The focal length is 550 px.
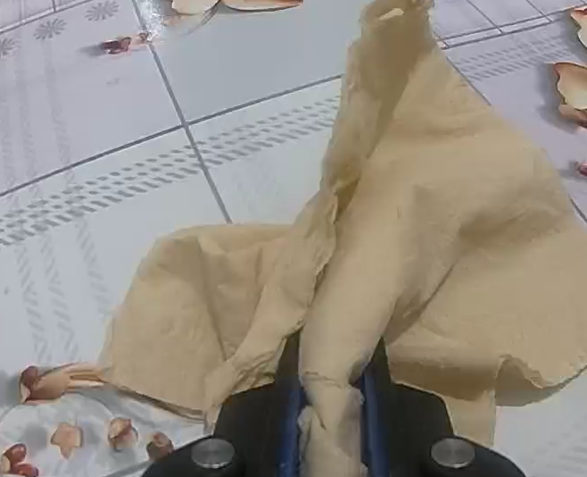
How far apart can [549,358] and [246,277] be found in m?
0.083

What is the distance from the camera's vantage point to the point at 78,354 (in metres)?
0.138

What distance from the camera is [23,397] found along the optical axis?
0.130 meters

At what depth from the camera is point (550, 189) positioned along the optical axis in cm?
14.4

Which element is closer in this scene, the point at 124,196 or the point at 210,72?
the point at 124,196

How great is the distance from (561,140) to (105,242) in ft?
0.516

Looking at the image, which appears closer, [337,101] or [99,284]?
[99,284]

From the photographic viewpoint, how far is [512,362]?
0.127 metres

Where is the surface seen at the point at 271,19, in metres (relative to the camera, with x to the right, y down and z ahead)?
(-0.010, -0.089, 0.212)

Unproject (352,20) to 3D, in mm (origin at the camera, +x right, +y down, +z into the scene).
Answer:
(23, -89, 212)

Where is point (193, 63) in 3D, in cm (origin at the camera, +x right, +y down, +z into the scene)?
(-3.8, -6.5, 19.7)

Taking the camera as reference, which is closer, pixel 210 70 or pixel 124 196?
pixel 124 196

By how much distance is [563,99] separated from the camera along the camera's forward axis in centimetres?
18.9

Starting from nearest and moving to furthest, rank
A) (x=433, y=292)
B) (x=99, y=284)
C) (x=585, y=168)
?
1. (x=433, y=292)
2. (x=99, y=284)
3. (x=585, y=168)

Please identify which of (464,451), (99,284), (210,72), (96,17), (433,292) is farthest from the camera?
(96,17)

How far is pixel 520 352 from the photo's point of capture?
0.131 m

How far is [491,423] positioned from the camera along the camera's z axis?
12.5 cm

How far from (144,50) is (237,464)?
0.171 m

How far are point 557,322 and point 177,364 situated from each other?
0.334ft

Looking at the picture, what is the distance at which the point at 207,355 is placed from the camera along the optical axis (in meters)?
0.137

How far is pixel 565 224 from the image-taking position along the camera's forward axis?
0.487 ft

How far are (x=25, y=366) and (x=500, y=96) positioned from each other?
0.599 feet

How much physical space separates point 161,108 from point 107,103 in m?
0.021
